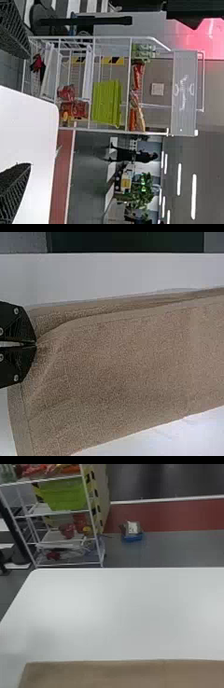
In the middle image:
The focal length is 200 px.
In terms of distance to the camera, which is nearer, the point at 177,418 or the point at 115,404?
the point at 115,404

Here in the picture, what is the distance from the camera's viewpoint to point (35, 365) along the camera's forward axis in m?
0.210

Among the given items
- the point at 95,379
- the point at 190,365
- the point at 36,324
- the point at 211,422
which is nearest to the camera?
the point at 36,324

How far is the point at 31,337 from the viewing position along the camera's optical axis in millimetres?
190

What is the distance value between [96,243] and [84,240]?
0.041m

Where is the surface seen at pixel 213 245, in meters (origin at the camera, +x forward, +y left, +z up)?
(1.234, -0.609, 0.594)

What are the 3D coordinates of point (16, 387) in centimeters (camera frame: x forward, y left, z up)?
(21.1, 10.2, -4.6)

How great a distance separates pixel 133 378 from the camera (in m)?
0.252

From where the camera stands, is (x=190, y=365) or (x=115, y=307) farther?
(x=190, y=365)

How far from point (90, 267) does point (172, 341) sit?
0.137m

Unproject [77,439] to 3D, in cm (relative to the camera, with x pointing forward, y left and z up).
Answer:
(23.7, 4.0, -11.3)

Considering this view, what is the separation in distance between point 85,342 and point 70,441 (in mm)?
117

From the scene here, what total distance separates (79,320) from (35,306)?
0.160 feet

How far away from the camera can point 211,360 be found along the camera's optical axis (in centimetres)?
28.9

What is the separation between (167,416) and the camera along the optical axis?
0.276m

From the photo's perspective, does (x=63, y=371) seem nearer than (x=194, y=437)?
Yes

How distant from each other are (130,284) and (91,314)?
6.0cm

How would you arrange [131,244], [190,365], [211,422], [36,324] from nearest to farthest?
[36,324] < [190,365] < [211,422] < [131,244]

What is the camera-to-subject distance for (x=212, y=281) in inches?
11.07

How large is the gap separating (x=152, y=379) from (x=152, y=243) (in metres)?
0.633

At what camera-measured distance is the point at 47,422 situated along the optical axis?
0.223 meters

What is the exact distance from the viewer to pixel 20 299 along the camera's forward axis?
0.203 metres

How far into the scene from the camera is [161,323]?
25.5 centimetres
